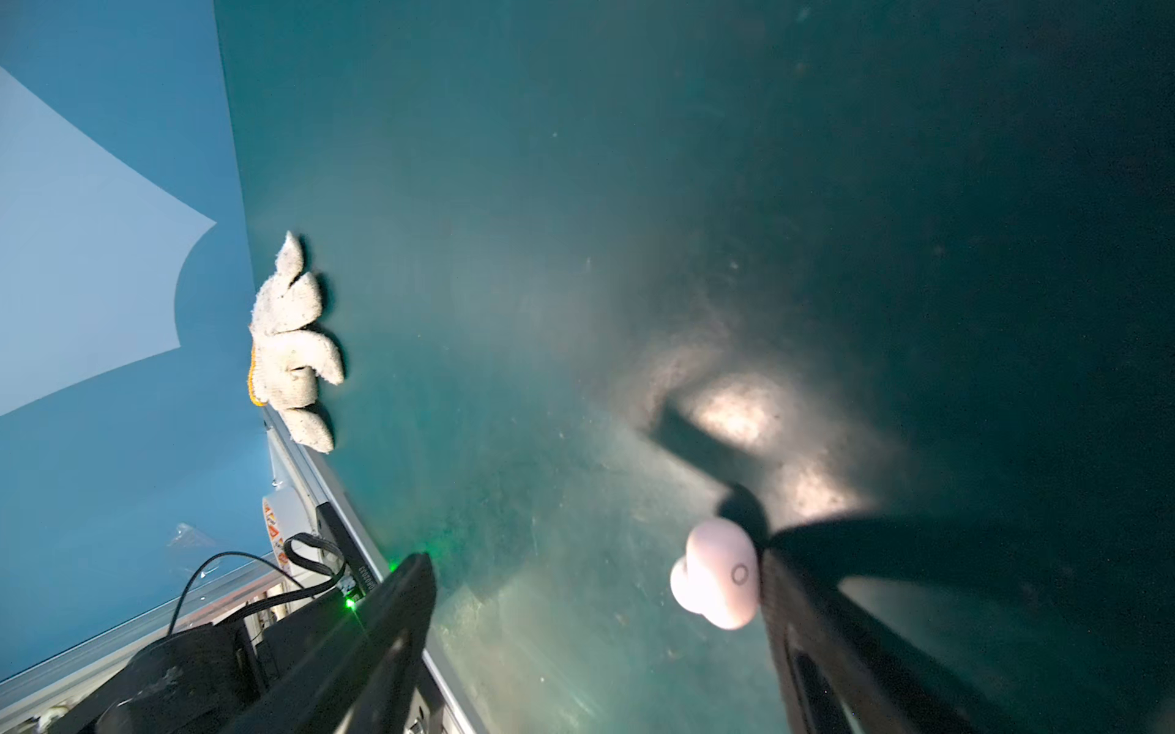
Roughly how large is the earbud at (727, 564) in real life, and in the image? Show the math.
Real span ≈ 2.0 cm
Opposite edges: (702, 614), (744, 531)
Apparent span = √((744 − 702)² + (614 − 531)²) = 93 px
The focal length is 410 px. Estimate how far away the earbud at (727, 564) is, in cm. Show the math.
Depth = focal length × real span / apparent span = 410 × 2.0 / 93 = 8.8 cm
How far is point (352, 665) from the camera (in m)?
0.068
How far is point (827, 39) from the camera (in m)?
0.071
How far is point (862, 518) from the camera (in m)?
0.081
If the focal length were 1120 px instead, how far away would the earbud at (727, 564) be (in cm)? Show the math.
Depth = focal length × real span / apparent span = 1120 × 2.0 / 93 = 24.1 cm
